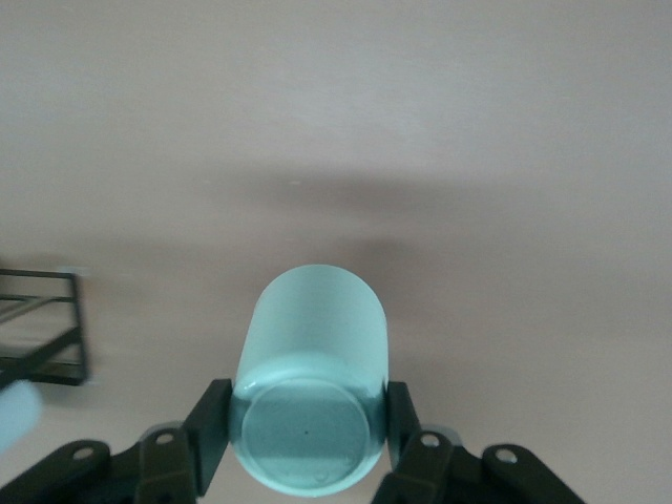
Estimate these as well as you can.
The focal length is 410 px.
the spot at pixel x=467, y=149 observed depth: 0.379 m
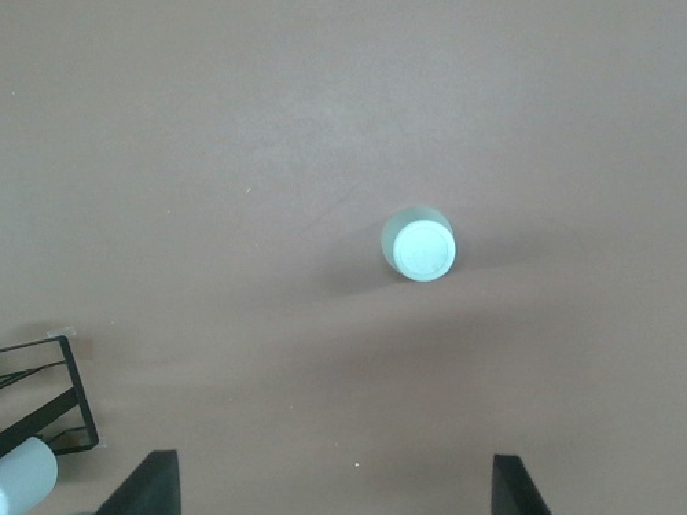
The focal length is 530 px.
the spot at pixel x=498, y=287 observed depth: 0.563 m
